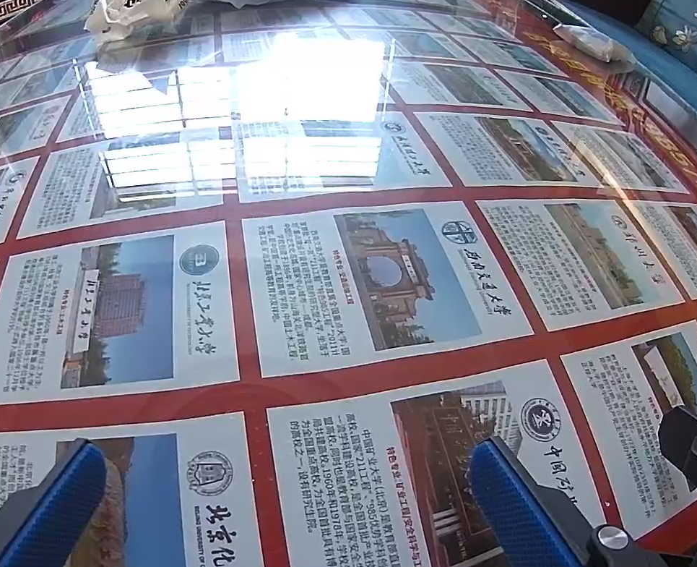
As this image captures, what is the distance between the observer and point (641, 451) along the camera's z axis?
5.02 inches

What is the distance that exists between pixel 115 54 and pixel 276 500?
36.7 cm

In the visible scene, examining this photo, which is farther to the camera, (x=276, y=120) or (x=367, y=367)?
(x=276, y=120)

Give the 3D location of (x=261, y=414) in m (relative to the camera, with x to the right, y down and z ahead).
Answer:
(-0.025, 0.038, 0.125)

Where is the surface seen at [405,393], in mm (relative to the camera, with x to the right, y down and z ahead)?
(18, 34, 135)

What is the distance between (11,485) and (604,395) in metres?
0.202

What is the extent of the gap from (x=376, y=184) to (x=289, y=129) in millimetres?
62

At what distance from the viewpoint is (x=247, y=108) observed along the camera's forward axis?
0.239 metres

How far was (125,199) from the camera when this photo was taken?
0.179 meters

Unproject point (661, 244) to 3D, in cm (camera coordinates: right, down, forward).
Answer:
(17.8, -2.6, 20.5)

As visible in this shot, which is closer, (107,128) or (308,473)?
(308,473)

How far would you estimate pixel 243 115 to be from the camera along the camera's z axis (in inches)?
9.17

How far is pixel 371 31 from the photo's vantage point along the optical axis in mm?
355

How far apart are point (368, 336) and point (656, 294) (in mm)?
149

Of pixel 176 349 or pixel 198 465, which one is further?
pixel 176 349

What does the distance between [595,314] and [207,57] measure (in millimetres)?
303

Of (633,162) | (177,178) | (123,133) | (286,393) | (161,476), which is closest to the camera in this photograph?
(161,476)

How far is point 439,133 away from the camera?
9.38 inches

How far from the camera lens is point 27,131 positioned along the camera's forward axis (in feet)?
0.724

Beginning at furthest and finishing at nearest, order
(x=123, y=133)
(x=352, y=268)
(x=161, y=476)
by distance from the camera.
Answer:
(x=123, y=133)
(x=352, y=268)
(x=161, y=476)

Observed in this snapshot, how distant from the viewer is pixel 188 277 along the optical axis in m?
0.154

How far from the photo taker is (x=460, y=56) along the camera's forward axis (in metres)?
0.336

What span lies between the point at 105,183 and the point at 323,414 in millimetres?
152
